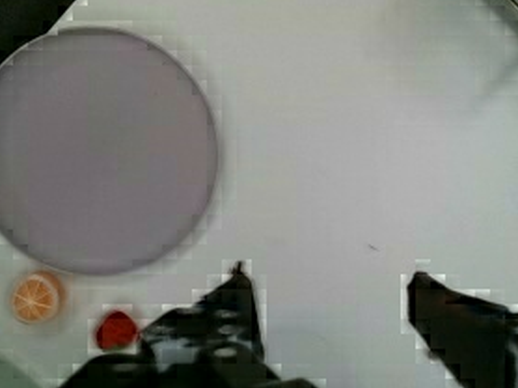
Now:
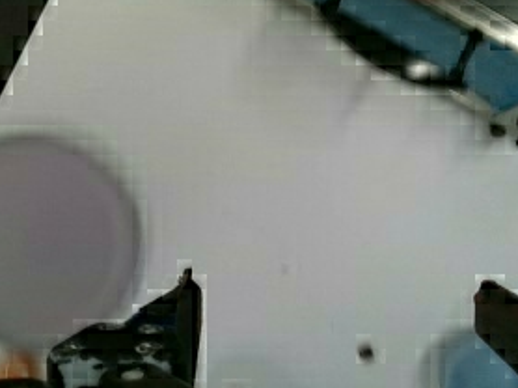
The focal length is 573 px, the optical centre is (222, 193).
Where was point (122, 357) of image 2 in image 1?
on the gripper
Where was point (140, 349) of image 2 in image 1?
on the gripper
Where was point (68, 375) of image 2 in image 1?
on the gripper
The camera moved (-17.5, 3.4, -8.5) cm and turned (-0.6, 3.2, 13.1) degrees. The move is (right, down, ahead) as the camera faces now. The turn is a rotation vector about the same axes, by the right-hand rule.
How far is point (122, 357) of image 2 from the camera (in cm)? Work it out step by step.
In image 1: it moves with the camera, so can't triangulate
Depth by eye: about 10.8 cm
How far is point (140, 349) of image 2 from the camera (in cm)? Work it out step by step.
In image 1: it moves with the camera, so can't triangulate
Depth by eye: about 11.3 cm
